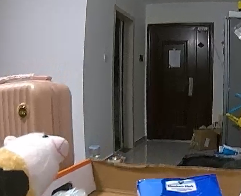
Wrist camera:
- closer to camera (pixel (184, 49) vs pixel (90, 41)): Pixel (90, 41).
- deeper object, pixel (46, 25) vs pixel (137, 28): Pixel (137, 28).
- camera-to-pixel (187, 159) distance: 1.2 meters.
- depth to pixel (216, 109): 4.6 meters.
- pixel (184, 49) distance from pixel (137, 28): 0.9 meters.
